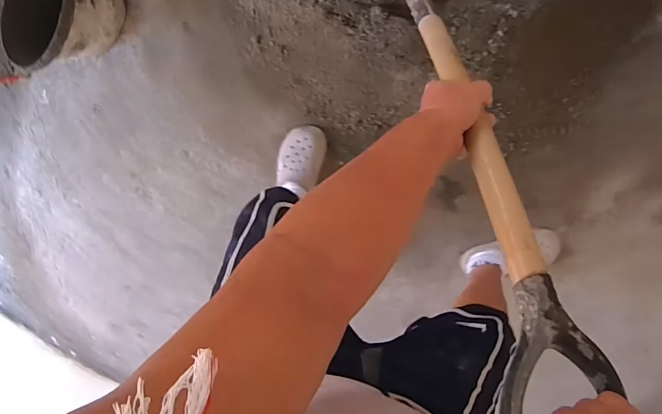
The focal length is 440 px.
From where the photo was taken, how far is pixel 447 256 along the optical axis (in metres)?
1.168

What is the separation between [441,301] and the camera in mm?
1259

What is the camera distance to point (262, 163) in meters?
1.215

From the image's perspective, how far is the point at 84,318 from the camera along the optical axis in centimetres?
163.2

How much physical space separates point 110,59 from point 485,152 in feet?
3.997

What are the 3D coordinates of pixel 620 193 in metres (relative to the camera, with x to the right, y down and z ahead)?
(0.784, -0.035, 1.019)

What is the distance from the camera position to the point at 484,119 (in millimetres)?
464

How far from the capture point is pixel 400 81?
0.944m

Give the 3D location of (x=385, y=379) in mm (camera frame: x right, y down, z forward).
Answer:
(68, 232, 561)

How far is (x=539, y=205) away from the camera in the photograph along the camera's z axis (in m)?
1.099

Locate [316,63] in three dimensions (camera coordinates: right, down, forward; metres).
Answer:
(-0.040, -0.341, 1.018)

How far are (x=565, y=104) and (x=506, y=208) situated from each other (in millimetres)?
724

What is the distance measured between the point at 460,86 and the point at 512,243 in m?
0.183

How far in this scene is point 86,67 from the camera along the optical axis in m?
1.220

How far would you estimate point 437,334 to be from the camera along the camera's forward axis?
2.225 ft
